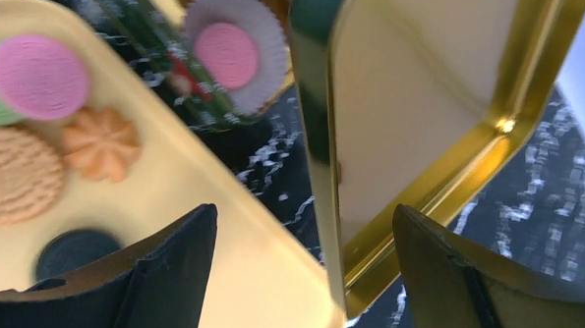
1. If the gripper's shell got scuffed by the pink cookie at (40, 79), which side, right or left in the camera's view, would the scuff most likely be on?
left
2. On a round trip from its current spot to the pink cookie and back, does the gripper's outbound leg head left in the camera view?
yes
